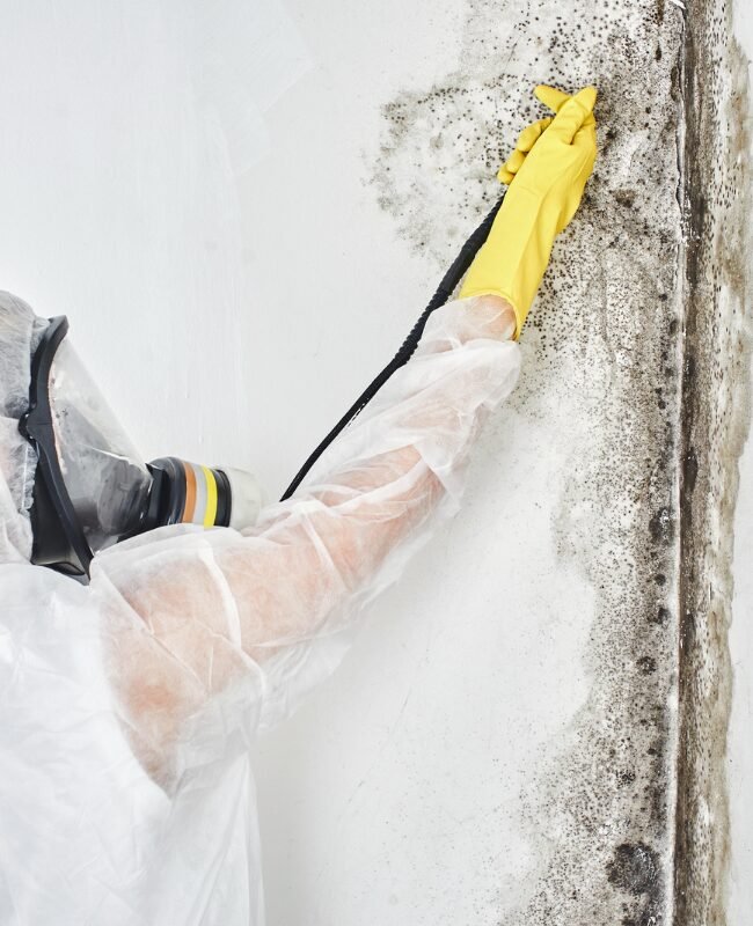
What's the span of the black rubber mask seal along its longest direction?
0.208 metres.
Estimate the yellow rubber glove's real width, not how big it looks in the image.
0.091 metres.
Work out how far the black rubber mask seal at x=49, y=475 is from the full face respirator mask at x=109, y=471.
0.062 metres.
